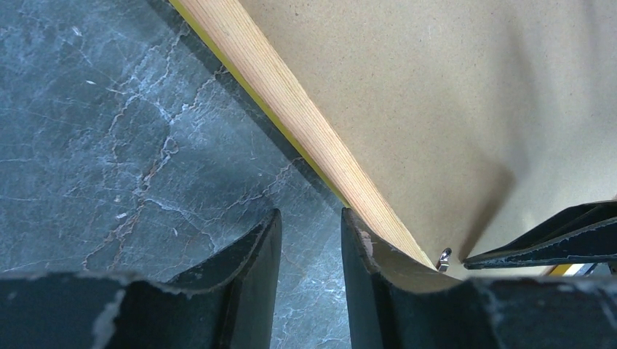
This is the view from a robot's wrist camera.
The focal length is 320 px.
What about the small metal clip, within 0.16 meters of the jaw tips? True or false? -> true
